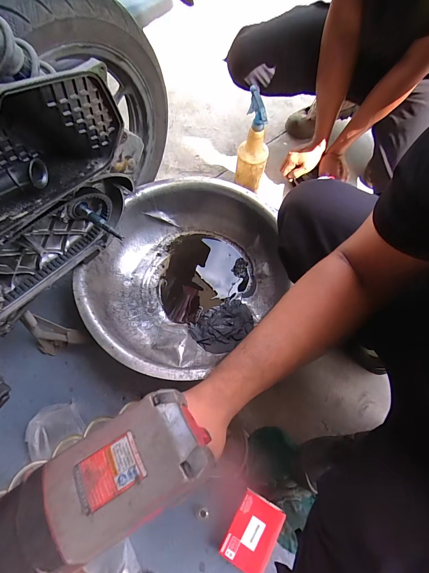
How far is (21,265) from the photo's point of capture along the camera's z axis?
552 mm

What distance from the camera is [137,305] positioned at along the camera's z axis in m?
0.756

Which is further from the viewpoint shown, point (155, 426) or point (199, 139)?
point (199, 139)

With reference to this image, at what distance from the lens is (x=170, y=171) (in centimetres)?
94.9

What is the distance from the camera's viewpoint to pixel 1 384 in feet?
1.023

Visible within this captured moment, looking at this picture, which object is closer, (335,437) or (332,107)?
(335,437)

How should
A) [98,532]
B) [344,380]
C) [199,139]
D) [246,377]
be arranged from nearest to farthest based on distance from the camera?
[98,532] → [246,377] → [344,380] → [199,139]

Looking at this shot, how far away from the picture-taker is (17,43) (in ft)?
1.081

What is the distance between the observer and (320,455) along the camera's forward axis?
1.979ft

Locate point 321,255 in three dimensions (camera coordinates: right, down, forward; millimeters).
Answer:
(164, -48, 439)

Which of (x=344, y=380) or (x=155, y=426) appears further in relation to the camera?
(x=344, y=380)

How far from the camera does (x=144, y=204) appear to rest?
2.443 feet

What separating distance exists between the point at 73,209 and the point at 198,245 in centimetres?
80.2

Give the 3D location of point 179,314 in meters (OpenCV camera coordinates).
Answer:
(-0.199, 0.156, 1.614)

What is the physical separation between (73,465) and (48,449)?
0.556 m

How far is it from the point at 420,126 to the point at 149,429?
770mm

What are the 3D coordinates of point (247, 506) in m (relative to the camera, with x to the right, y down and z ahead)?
(0.067, 0.447, 0.586)

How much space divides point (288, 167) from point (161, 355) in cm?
65.3

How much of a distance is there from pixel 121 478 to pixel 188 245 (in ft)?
3.874

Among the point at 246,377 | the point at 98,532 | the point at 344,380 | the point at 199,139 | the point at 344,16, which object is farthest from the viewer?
the point at 199,139

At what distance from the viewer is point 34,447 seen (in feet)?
2.020

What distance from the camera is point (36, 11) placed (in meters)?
0.373

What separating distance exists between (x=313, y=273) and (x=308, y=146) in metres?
0.635
